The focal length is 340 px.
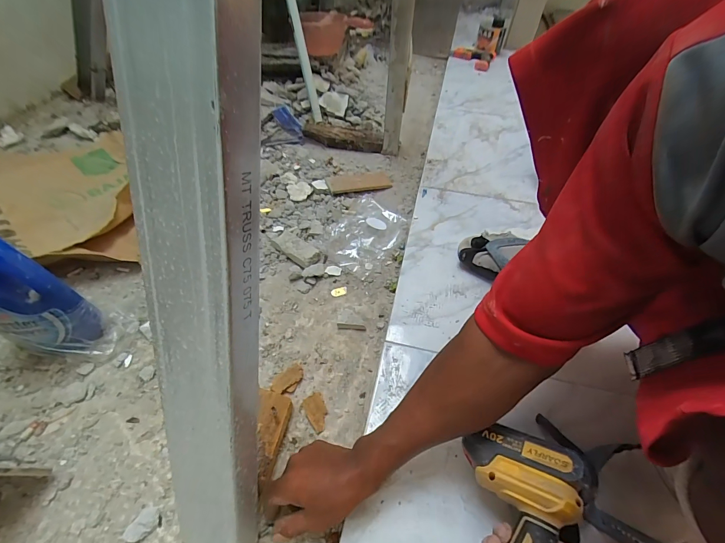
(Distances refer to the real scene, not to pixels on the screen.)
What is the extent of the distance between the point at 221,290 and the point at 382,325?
0.37 meters

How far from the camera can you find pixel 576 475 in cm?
31.0

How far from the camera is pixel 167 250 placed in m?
0.22

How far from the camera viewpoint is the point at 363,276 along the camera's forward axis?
61.5 centimetres

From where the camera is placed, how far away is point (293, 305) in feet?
1.92

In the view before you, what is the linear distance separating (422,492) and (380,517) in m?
0.06

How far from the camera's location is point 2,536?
379mm

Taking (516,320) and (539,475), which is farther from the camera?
(539,475)

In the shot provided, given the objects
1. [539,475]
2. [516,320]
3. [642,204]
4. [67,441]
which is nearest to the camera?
[642,204]

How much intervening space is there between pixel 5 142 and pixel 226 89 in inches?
45.99

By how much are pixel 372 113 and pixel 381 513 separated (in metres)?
0.90

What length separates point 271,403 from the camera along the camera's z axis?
0.44 m

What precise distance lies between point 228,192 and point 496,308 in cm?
23.0

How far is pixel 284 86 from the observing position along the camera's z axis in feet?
3.28

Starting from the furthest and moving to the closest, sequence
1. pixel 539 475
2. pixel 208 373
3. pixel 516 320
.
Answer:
1. pixel 539 475
2. pixel 516 320
3. pixel 208 373

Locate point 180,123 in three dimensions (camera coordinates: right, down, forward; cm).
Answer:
(-9.7, -7.9, 18.0)

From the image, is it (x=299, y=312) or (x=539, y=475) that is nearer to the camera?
(x=539, y=475)

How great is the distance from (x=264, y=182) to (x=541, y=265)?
2.167 feet

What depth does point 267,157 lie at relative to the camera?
2.719 feet

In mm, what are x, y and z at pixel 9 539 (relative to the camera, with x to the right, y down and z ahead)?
(-395, 300, 377)

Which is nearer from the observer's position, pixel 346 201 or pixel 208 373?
pixel 208 373

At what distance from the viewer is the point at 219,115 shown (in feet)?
0.56

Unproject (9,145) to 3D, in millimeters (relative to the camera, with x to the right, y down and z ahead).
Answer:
(-945, -336, 900)
